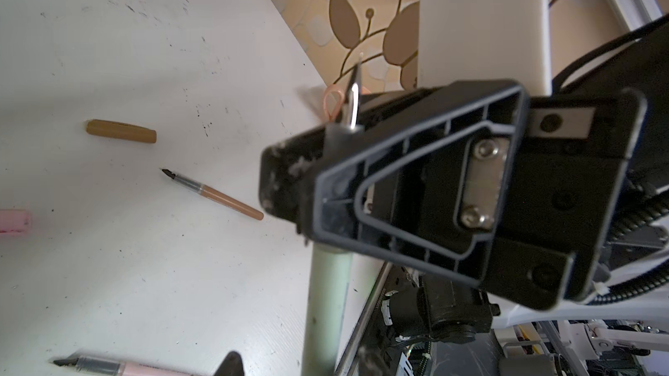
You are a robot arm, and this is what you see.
Camera's view: is leftward or rightward the way to push the brown pen at [213, 195] so it ends up touching the green pen at [320, 306]?
1: leftward
2: rightward
Answer:
2
Which of the green pen at [320, 306] or the brown cap at [121, 131] could a straight wire from the camera reach only using the longer length?
1: the brown cap
2: the green pen
Answer:
1
Making a two-panel strip of the green pen at [320, 306] and the brown pen at [213, 195] arranged as they are in the photo, which panel goes on the left, the brown pen at [213, 195] or the green pen at [320, 306]?
1: the green pen
2: the brown pen
Answer:
2
Would it be accurate to say the green pen at [320, 306] is farther from the camera than the brown cap at [121, 131]?
1: yes
2: no
Answer:
2
Suppose you trimmed away the right half of the picture. Would most of the brown cap at [121, 131] remain?
1: no
2: yes
Answer:
2
Reading the camera's view from left to right, is the gripper reached after the pink pen at [131, 368]?
1: no
2: yes
Answer:
2
